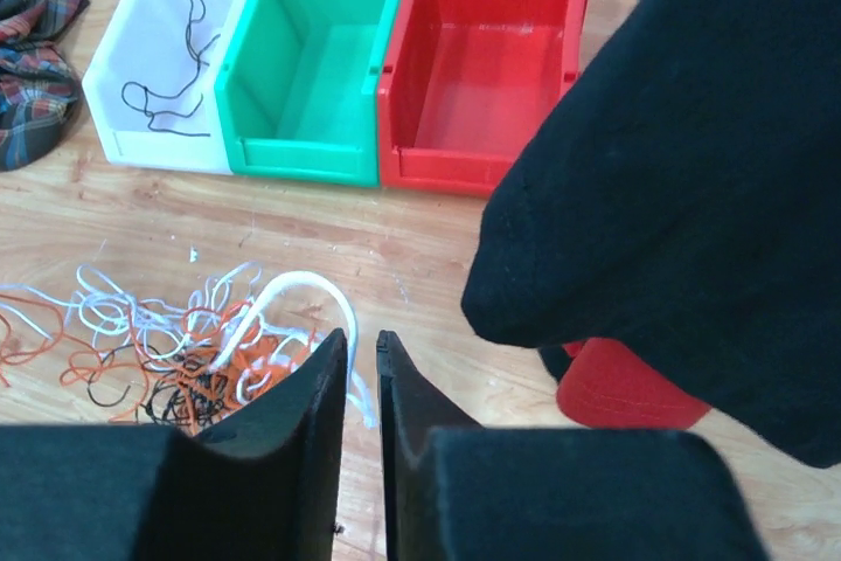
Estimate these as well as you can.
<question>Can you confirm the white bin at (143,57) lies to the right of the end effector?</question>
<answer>No</answer>
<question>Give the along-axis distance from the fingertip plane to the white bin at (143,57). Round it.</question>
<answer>34 cm.</answer>
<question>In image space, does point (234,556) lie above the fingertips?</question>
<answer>No.</answer>
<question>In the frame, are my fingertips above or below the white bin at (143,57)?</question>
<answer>Below.</answer>
